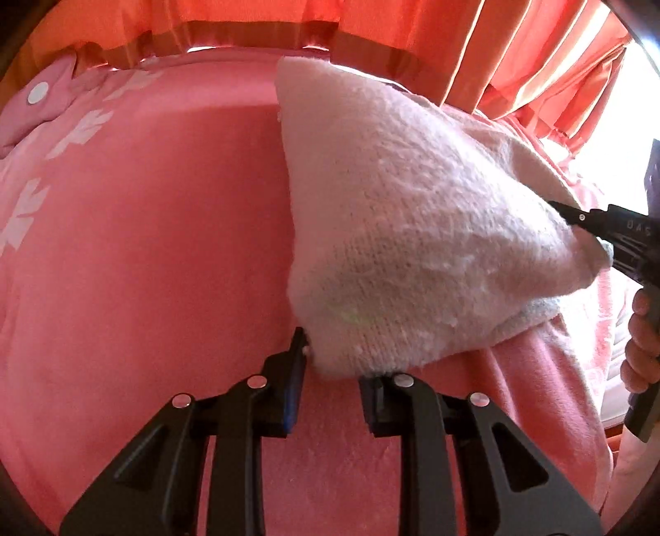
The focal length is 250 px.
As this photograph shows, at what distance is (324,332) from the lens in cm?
9.3

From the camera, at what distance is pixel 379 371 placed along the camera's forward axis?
8.6 cm

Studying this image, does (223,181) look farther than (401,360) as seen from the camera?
Yes

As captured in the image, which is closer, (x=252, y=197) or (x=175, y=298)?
(x=175, y=298)

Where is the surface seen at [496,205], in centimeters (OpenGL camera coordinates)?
(6.8, 2.6, -8.8)

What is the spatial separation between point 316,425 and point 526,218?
0.466ft

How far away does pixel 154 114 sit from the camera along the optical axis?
0.190 m

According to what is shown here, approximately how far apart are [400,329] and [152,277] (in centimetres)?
13.1

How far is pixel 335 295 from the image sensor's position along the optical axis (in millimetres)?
87

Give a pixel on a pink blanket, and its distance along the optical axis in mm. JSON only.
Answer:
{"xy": [144, 248], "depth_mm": 123}

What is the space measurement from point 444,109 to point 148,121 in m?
0.424

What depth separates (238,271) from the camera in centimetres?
13.4

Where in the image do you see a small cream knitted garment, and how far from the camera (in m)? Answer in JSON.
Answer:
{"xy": [413, 231], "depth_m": 0.077}

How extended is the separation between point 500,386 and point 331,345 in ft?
0.409

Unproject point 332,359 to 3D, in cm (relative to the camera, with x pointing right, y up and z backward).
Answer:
(0.0, -3.4, -9.2)

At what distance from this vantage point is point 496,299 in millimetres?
102

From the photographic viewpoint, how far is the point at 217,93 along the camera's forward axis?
0.749ft

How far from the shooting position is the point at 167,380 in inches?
3.80

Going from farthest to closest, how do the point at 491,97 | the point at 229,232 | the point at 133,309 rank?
the point at 491,97 > the point at 229,232 > the point at 133,309
